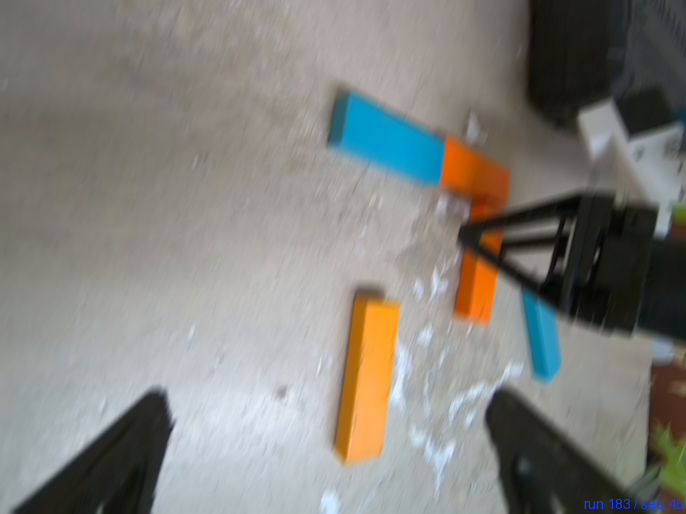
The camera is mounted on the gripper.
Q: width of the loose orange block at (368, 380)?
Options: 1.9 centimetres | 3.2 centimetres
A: 3.2 centimetres
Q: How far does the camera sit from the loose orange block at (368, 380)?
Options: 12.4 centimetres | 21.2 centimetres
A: 21.2 centimetres
